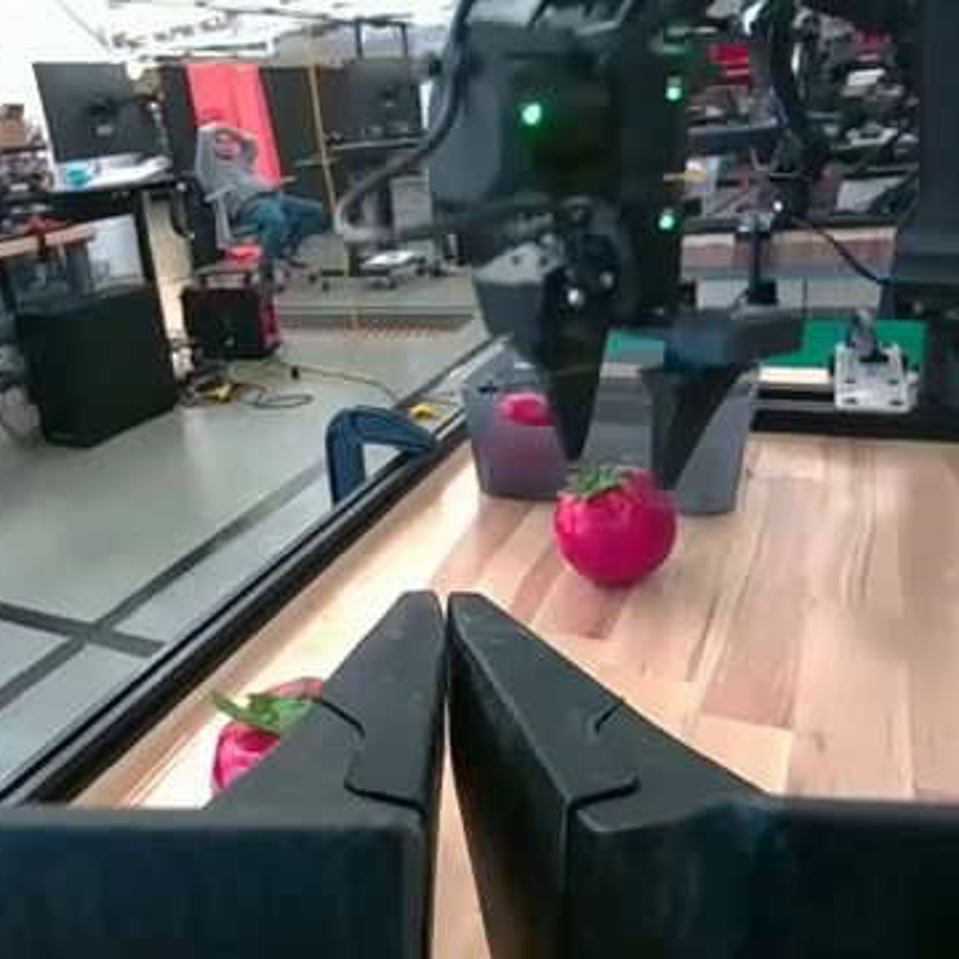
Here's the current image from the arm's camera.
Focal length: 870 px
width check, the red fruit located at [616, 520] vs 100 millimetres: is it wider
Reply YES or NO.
NO
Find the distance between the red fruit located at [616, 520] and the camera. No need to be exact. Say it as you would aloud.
four hundred sixty-eight millimetres
